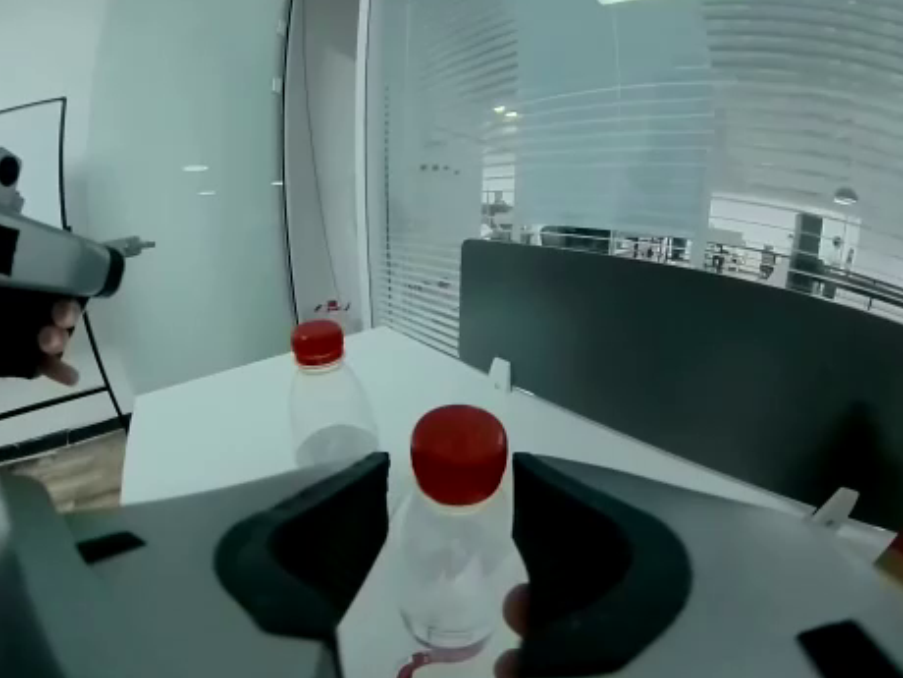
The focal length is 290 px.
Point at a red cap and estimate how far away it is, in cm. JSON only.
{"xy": [460, 449], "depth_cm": 7.7}
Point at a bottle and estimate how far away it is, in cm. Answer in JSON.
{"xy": [332, 421], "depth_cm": 17.4}
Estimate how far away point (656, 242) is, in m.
0.359
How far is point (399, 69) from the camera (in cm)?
61.1
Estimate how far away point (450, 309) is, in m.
0.637
